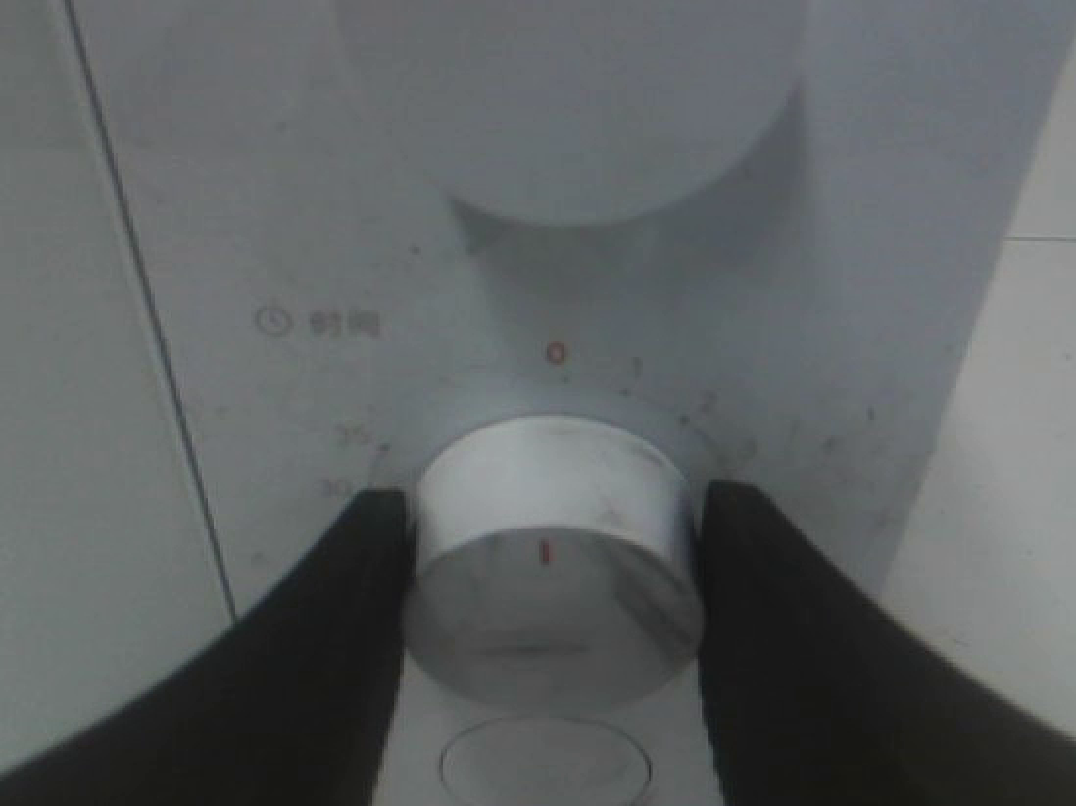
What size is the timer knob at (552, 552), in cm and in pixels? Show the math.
Actual size ≈ 3.7 cm
Edges: (552, 414), (552, 712)
Size in pixels = 712 − 414 = 298 px
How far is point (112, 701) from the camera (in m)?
0.158
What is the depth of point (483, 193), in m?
0.083
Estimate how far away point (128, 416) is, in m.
0.121
